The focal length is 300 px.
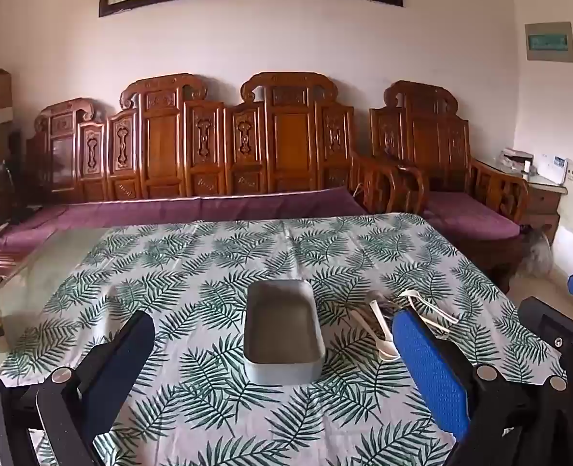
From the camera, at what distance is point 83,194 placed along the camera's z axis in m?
1.477

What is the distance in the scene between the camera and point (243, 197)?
4.876 feet

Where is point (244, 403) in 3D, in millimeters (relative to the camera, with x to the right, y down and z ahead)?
(-60, 250, 380)

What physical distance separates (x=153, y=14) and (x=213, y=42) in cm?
42.7

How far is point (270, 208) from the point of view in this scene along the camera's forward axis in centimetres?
134.7

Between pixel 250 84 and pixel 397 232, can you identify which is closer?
pixel 397 232

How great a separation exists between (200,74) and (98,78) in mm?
658

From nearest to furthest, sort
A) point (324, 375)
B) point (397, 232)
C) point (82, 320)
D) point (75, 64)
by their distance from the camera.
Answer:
1. point (324, 375)
2. point (82, 320)
3. point (397, 232)
4. point (75, 64)

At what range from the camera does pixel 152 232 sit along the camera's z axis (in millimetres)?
878

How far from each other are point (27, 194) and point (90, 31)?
112.2 centimetres

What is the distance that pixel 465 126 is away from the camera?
5.131 feet

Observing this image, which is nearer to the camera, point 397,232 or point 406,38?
point 397,232

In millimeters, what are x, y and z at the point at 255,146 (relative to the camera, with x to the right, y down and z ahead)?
(-164, -457, 1524)

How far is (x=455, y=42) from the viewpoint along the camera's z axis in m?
1.399

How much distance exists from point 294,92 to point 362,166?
543mm

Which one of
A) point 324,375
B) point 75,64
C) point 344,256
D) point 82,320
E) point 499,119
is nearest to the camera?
point 324,375

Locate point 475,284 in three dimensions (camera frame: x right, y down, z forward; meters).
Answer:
(0.473, 0.131, 0.628)

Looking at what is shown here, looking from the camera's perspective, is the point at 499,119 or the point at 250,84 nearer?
the point at 250,84

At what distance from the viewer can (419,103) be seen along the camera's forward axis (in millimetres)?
1523

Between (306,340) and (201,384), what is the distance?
0.645 ft

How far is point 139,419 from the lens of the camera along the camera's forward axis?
329 millimetres

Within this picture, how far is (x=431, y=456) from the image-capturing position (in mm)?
279

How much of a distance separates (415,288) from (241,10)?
1.589 m
